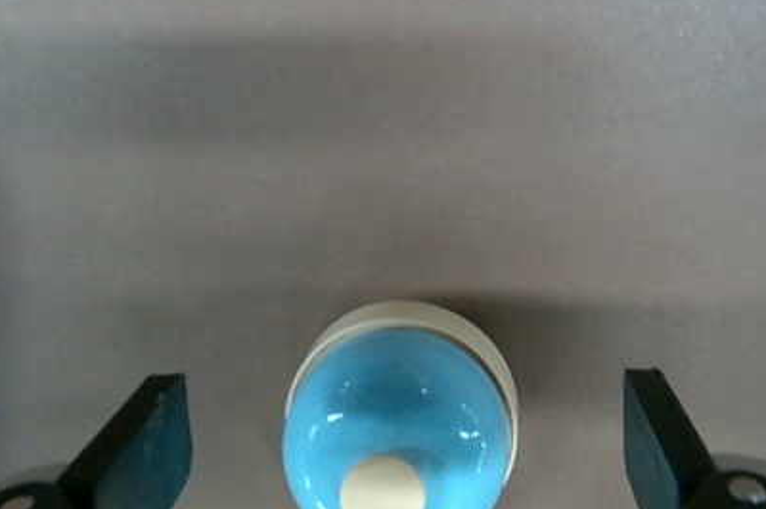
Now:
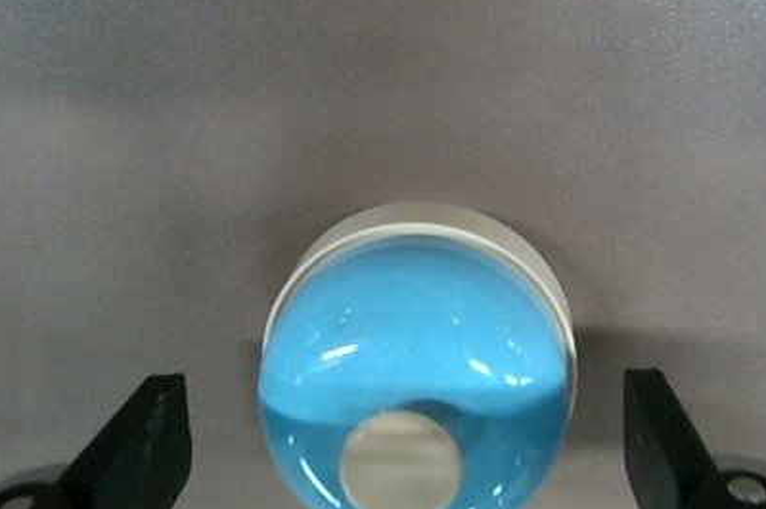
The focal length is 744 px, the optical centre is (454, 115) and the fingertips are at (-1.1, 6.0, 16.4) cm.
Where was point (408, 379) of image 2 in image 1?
[388, 433]
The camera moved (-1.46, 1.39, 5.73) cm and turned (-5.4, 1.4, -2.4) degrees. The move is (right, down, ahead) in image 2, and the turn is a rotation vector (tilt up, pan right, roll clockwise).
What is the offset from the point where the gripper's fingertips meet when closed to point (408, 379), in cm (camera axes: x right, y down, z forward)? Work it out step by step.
Match in image 1: (388, 433)
Lens distortion: small
Without the rotation = (388, 433) rotated by (5.4, -1.4, 2.4) degrees = (361, 351)
Parallax in x = 361 − 408 = -47 px
Pixels from centre = 361 − 454 = -93 px
Depth = (focal length × move right − pixels from centre × move ahead) ÷ parallax = (744 × (-1.46) − (-93) × 5.73) ÷ (-47) = (-1086.24 − (-532.89)) ÷ (-47) = -553.35 ÷ (-47) = 11.8 cm
Right of the camera = (x − centre x) × depth ÷ focal length = (408 − 454) × 11.8 ÷ 744 = -0.7 cm
Down from the camera = (y − centre y) × depth ÷ focal length = (379 − 115) × 11.8 ÷ 744 = 4.2 cm
Offset = (right, down, depth) − fingertips = (-0.7, 4.2, 11.8) − (-1.1, 6.0, 16.4) = (0.4, -1.8, -4.6) cm
Between the fingers? no
